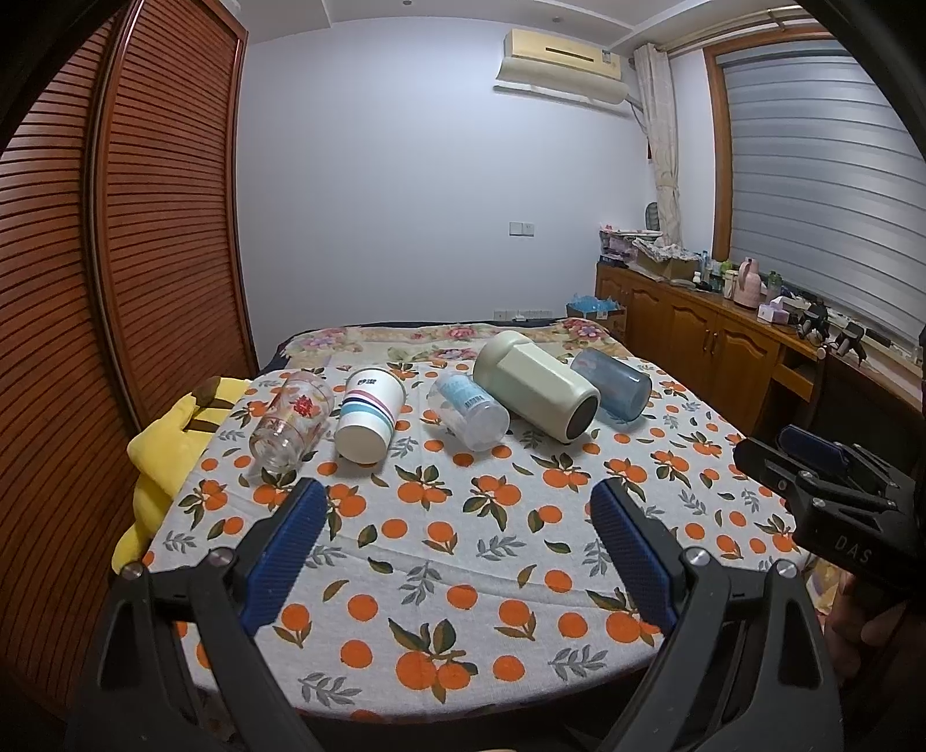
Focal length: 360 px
Give the 3D coordinates of the striped cup relative to the camera origin, in millimeters, with the axis convention x right, y down, z forward.
(-83, 28, 324)

